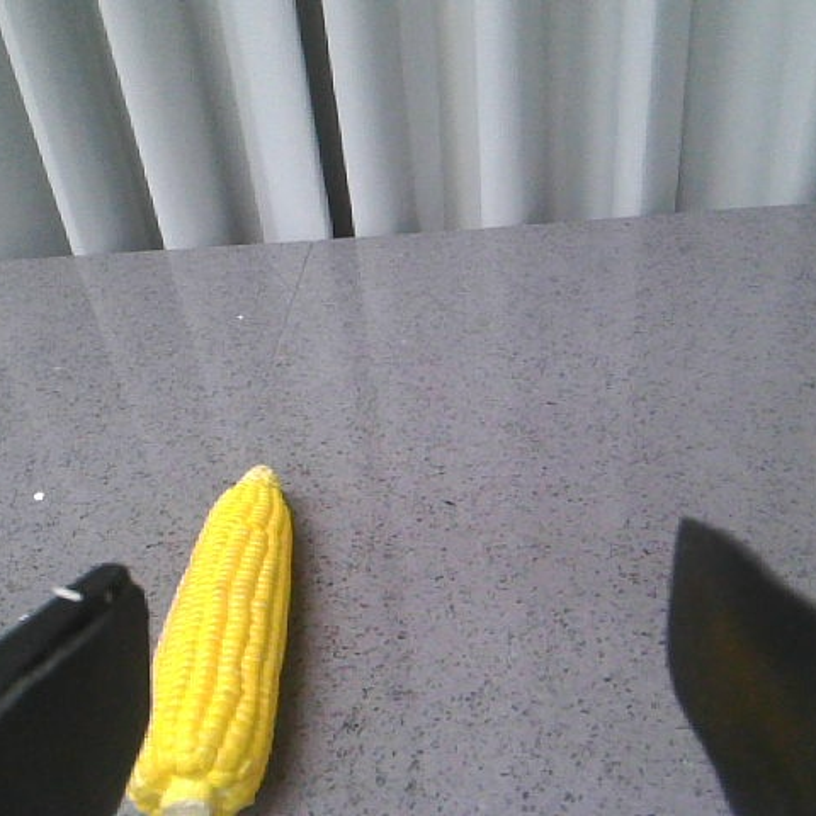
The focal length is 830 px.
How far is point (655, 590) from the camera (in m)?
0.376
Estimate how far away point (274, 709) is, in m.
0.318
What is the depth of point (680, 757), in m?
0.309
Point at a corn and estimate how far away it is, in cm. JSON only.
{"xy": [204, 752], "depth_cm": 28.0}
